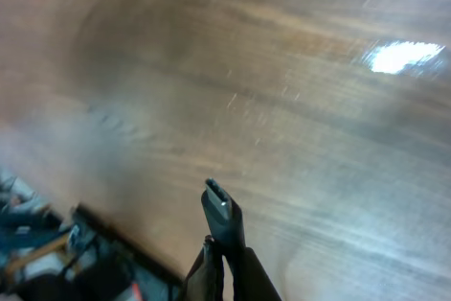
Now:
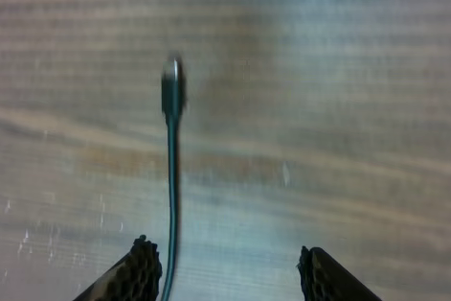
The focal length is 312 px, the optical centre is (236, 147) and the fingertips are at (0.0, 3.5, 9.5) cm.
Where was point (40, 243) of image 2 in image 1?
[242, 102]
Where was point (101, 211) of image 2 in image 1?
[286, 83]
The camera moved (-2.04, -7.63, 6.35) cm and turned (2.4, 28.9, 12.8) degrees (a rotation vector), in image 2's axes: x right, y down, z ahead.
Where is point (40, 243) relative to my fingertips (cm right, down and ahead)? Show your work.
Match in image 1: (242, 102)
Lens distortion: small
Corrected for the turn = (242, 102) rotated by (-2.4, -28.9, -12.8) degrees = (63, 129)
Parallax in y = 129 - 243 = -114 px
Pixels from centre = 129 - 147 = -18 px
Depth = (focal length * move down - pixels from centre * move ahead) / parallax = (312 * (-7.63) - (-18) * 6.35) / (-114) = (-2380.56 - (-114.3)) / (-114) = -2266.26 / (-114) = 19.9 cm
Right of the camera = (x - centre x) * depth / focal length = (40 - 236) * 19.9 / 312 = -12.5 cm
Down from the camera = (y - centre y) * depth / focal length = (243 - 147) * 19.9 / 312 = 6.1 cm
From the fingertips = (right, down, depth) - fingertips = (-12.5, 6.1, 19.9) - (0.0, 3.5, 9.5) = (-12.5, 2.6, 10.4) cm
Is that point where the fingertips would close? no
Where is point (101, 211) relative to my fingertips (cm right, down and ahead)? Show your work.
Match in image 1: (286, 83)
Lens distortion: small
Corrected for the turn = (286, 83) rotated by (-2.4, -28.9, -12.8) degrees = (110, 102)
Parallax in y = 102 - 211 = -109 px
Pixels from centre = 102 - 147 = -45 px
Depth = (focal length * move down - pixels from centre * move ahead) / parallax = (312 * (-7.63) - (-45) * 6.35) / (-109) = (-2380.56 - (-285.75)) / (-109) = -2094.81 / (-109) = 19.2 cm
Right of the camera = (x - centre x) * depth / focal length = (101 - 236) * 19.2 / 312 = -8.3 cm
Down from the camera = (y - centre y) * depth / focal length = (211 - 147) * 19.2 / 312 = 3.9 cm
From the fingertips = (right, down, depth) - fingertips = (-8.3, 3.9, 19.2) - (0.0, 3.5, 9.5) = (-8.3, 0.4, 9.7) cm
Is that point where the fingertips would close? no
